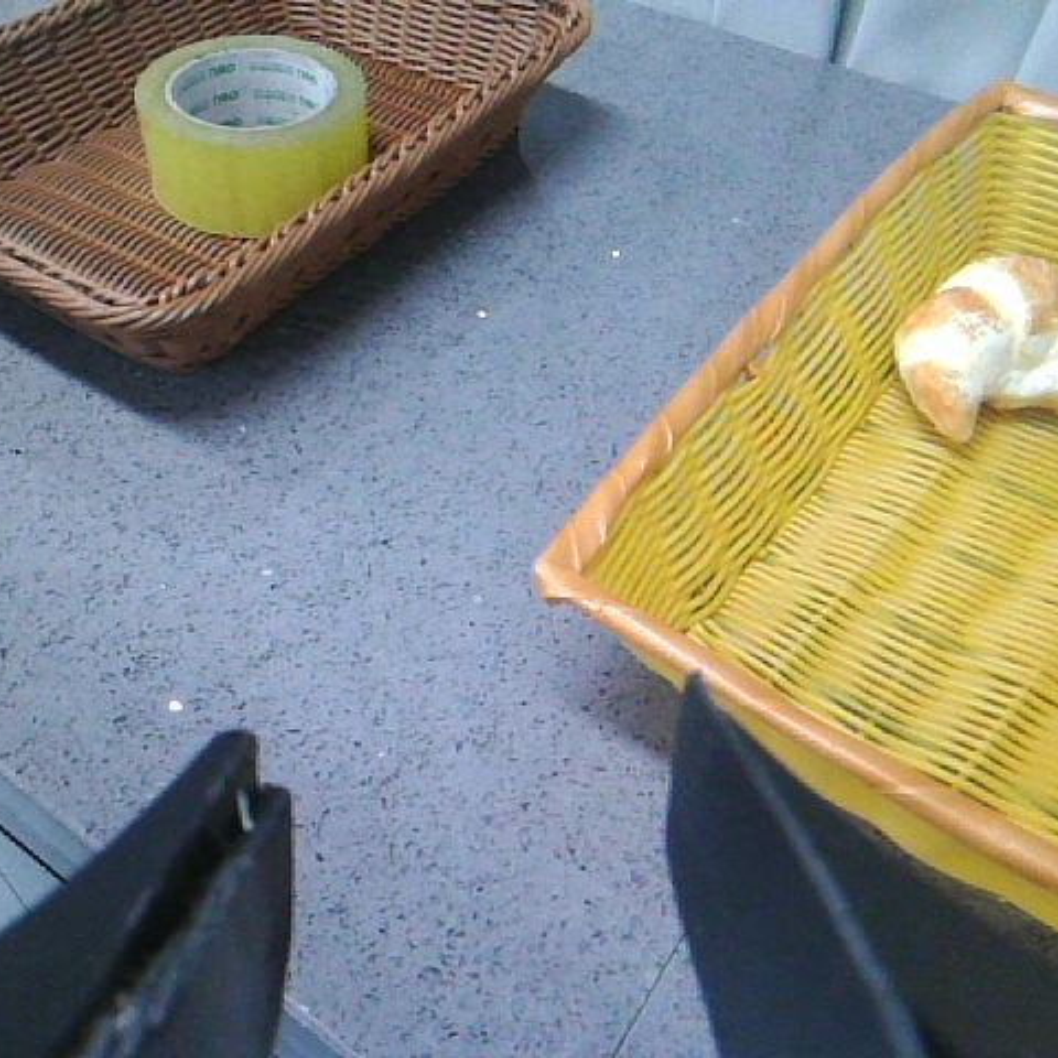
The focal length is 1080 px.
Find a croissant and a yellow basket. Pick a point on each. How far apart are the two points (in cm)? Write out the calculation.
Croissant: pixel (1030, 344), depth ≈ 42.9 cm
Yellow basket: pixel (812, 598), depth ≈ 38.6 cm
Difference across the image ≈ 13.8 cm
Depth difference = 42.9 - 38.6 = 4.3 cm
Straight-line distance = √(difference across the image² + depth difference²) = √(13.8² + 4.3²) = 14.5 cm
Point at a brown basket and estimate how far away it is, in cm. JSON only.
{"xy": [20, 221], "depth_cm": 53.8}
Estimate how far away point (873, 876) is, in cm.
7.9
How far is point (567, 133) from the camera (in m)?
0.62
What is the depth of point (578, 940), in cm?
31.7
